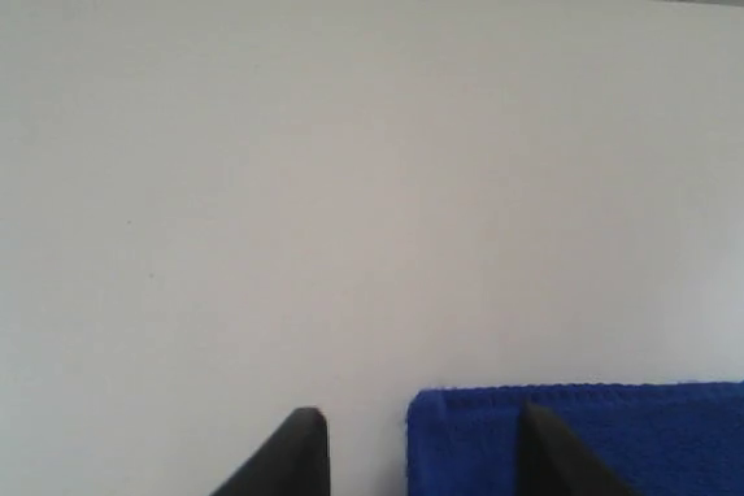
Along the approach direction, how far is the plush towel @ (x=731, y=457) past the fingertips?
About 2.0 inches.
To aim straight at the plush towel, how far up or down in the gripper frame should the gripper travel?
Approximately 1.5 inches down.
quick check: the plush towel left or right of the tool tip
Right!
